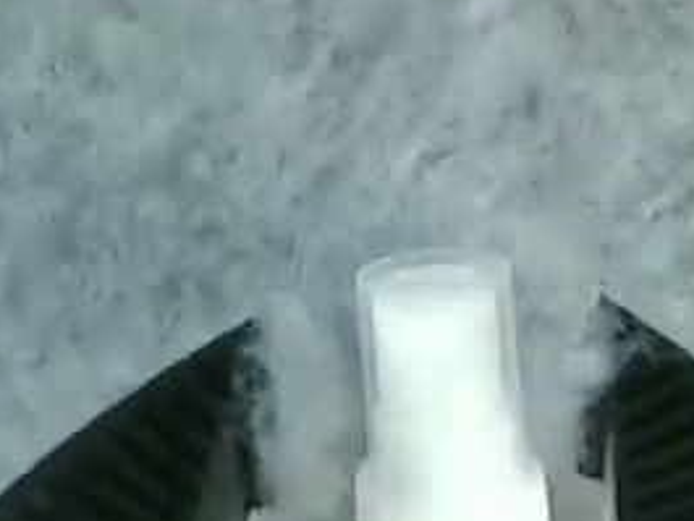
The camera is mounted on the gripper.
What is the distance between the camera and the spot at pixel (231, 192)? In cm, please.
I'd say 13.9 cm.
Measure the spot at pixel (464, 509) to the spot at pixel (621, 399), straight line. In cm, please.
~2.0 cm
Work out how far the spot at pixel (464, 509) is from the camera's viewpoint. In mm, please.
Estimated at 123 mm.
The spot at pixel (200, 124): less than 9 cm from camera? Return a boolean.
False
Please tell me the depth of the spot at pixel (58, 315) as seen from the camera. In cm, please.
I'd say 14.5 cm.
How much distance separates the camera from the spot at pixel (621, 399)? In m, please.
I'd say 0.117 m.
